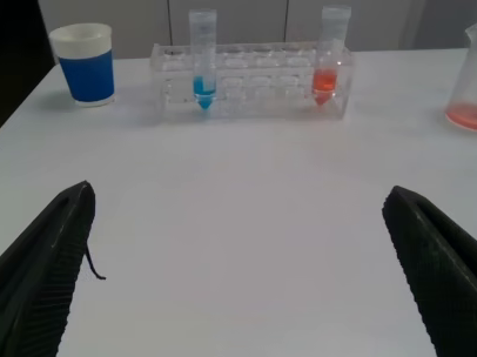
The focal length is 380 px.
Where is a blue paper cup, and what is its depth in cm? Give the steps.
Location: (81, 40)
Opposite edges: (79, 23), (83, 104)
Span in pixels = sqrt((83 - 79)^2 + (104 - 23)^2) = 81 px
Actual span ≈ 10.7 cm
Distance from the camera = focal length * actual span / span in pixels = 380 * 10.7 / 81 = 50.2 cm
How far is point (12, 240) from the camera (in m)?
0.326
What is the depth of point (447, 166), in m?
0.393
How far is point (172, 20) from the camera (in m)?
1.271
